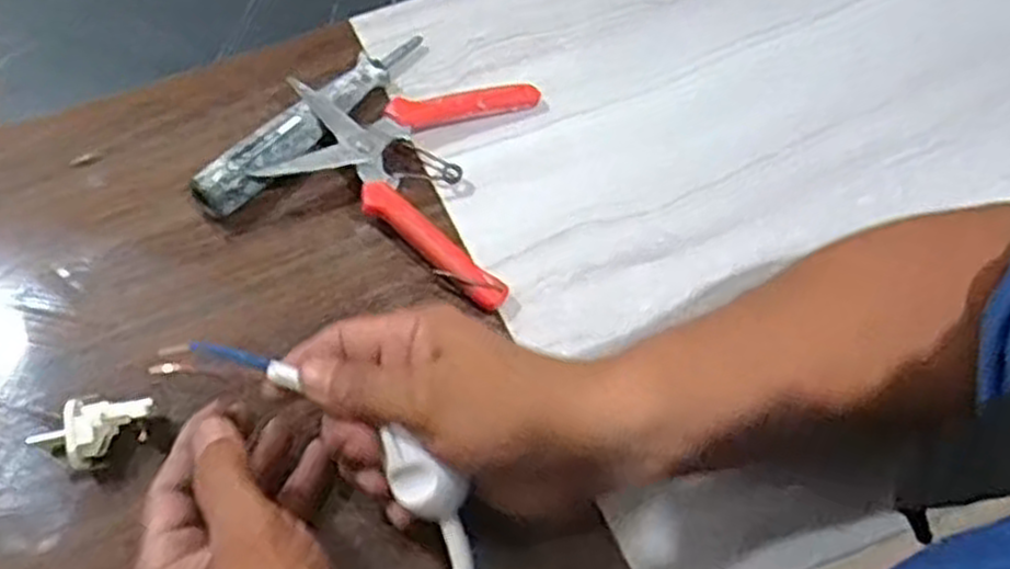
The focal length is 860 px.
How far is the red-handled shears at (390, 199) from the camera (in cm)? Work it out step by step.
Opposite edges: (288, 78), (496, 311)
Real size across the view ≈ 17.5 cm
Size in pixels = √((496 - 288)² + (311 - 78)²) = 312 px
Distance = focal length × real size / size in pixels = 860 × 17.5 / 312 = 48.2 cm
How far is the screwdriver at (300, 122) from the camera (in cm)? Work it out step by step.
Opposite edges: (198, 202), (422, 38)
Real size across the view ≈ 16.3 cm
Size in pixels = √((422 - 198)² + (202 - 38)²) = 278 px
Distance = focal length × real size / size in pixels = 860 × 16.3 / 278 = 50.4 cm
